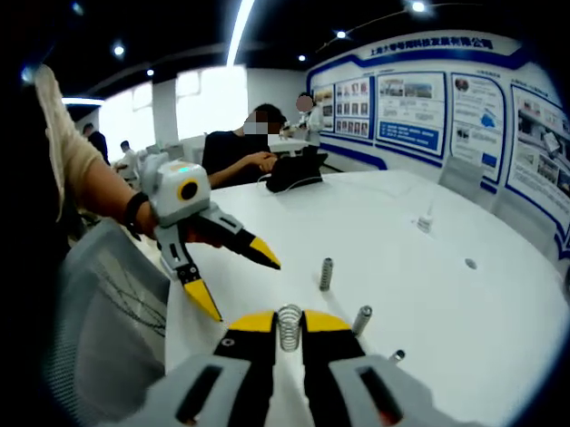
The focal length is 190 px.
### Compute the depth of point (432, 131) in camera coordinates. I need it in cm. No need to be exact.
158

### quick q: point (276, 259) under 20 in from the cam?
yes

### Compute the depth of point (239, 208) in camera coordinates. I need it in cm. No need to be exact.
55

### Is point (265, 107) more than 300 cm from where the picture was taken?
no

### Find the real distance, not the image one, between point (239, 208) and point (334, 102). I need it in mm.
3715

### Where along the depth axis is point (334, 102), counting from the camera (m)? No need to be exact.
3.30

